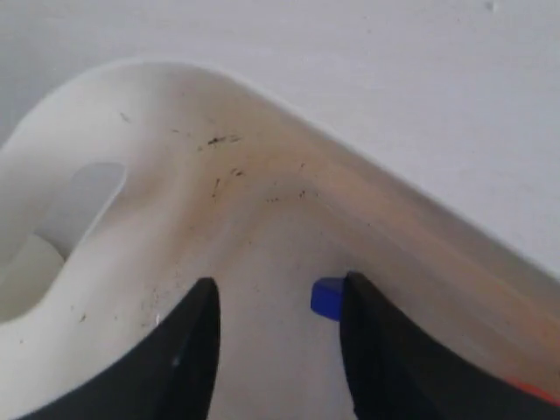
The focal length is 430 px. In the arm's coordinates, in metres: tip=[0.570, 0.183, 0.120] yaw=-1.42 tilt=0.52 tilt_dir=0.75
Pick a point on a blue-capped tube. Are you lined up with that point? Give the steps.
Blue-capped tube: at (326, 299)
Going straight down, the gripper lands at: (343, 269)
Offset right in the picture ≈ -0.008 m
Offset up in the picture ≈ -0.016 m
Picture right, in the arm's axes = (cos(yaw), sin(yaw)) = (cos(-1.42), sin(-1.42)) = (0.150, -0.989)
Picture up, in the arm's axes = (-sin(yaw), cos(yaw)) = (0.989, 0.150)
Move = offset right × picture right + offset up × picture up = -0.008 × (0.150, -0.989) + (-0.016) × (0.989, 0.150) = (-0.017, 0.006) m
Goal = tip + move = (0.570, 0.183) + (-0.017, 0.006) = (0.553, 0.189) m
Length of the move = √((-0.017)² + 0.006²) = 0.018 m
Lined up (within 0.02 m)? 0.018 < 0.02, so yes
